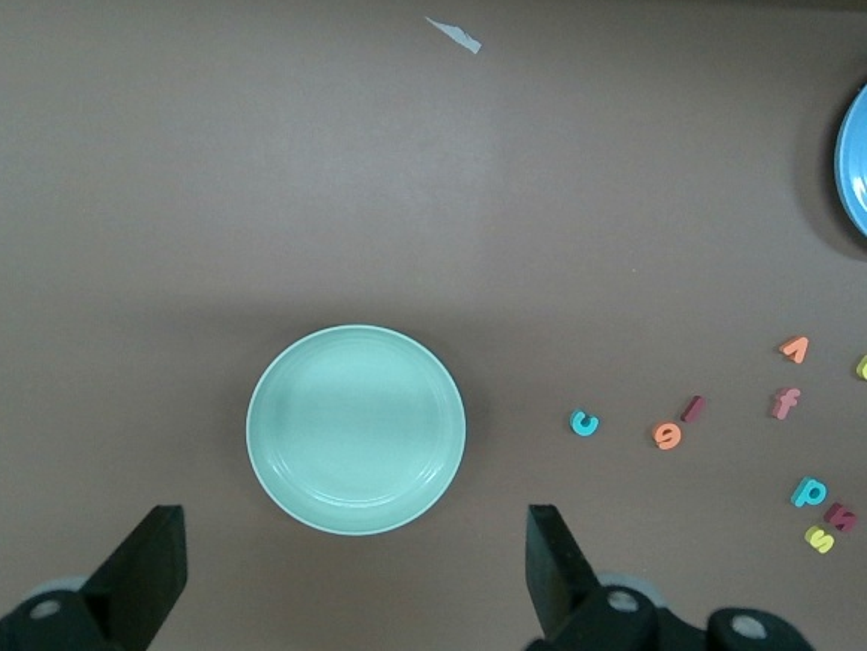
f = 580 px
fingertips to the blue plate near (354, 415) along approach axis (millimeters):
370
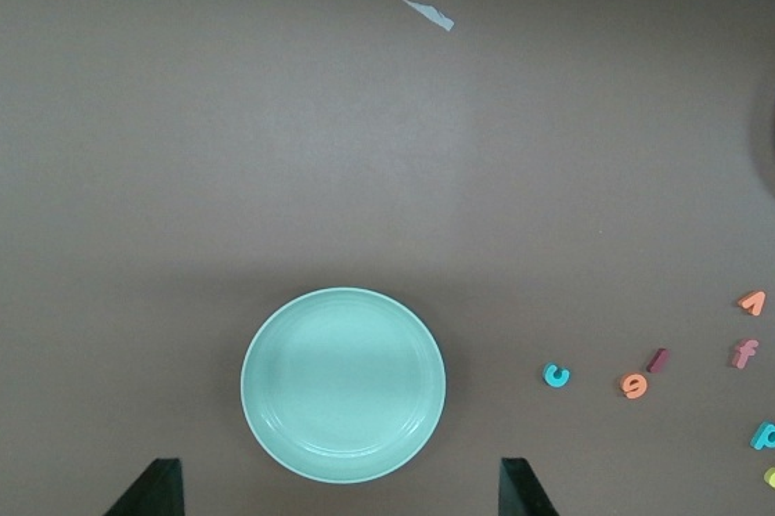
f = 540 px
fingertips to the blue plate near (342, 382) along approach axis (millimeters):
367
